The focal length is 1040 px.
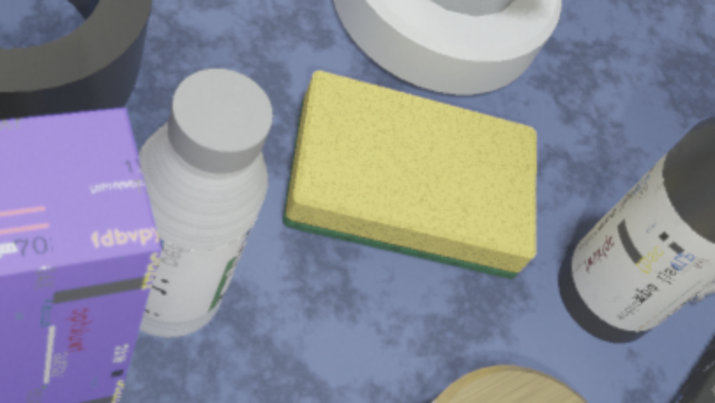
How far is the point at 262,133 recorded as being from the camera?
0.314m

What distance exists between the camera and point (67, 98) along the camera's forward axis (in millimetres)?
404

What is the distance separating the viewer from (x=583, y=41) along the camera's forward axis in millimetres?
555

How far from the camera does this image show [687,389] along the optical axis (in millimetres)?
450

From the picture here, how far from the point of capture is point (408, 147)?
455 mm

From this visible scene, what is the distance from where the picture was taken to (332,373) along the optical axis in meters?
0.419

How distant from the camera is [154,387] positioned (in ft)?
1.301

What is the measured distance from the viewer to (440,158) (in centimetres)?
45.7
